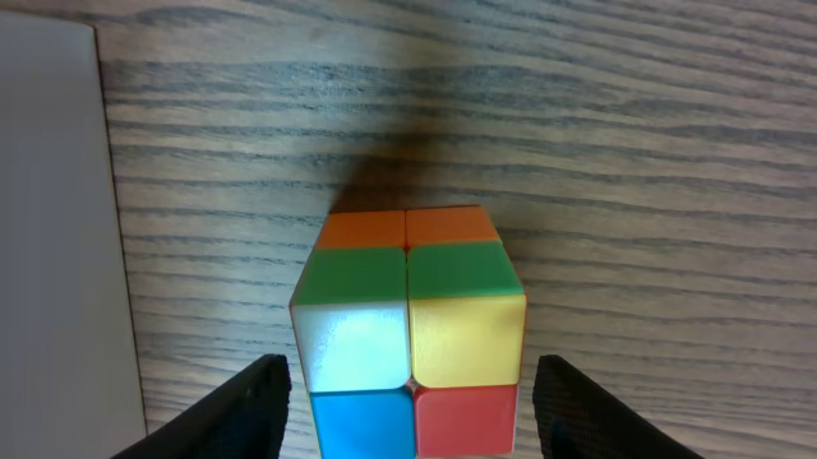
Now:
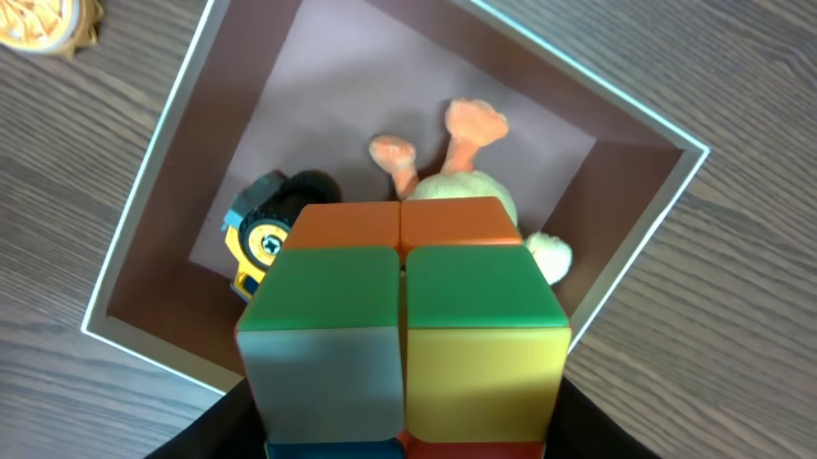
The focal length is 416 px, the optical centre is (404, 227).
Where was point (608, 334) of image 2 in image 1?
hidden
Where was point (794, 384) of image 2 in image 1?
[753, 349]
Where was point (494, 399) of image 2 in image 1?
moved
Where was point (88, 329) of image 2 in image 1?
out of view
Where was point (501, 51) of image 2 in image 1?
out of view
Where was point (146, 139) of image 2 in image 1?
out of view
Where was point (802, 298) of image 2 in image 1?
[719, 201]
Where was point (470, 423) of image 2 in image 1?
moved
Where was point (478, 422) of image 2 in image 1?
moved
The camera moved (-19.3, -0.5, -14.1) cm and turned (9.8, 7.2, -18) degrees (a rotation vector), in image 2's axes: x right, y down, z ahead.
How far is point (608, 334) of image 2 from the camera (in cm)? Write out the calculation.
Match in image 1: hidden, so can't triangulate
Depth by eye: about 28.2 cm
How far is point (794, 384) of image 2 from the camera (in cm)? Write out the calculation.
Match in image 1: (753, 349)
Lens distortion: small
Corrected for the turn = (753, 349) rotated by (-9.8, -7.2, 18) degrees = (634, 512)
Parallax in x = 634 - 794 = -160 px
Pixels from centre = 634 - 404 = 230 px
Depth = (focal length * move right - pixels from centre * move ahead) / parallax = (416 * (-19.3) - 230 * (-14.1)) / (-160) = (-8028.8 - (-3243)) / (-160) = -4785.8 / (-160) = 29.9 cm
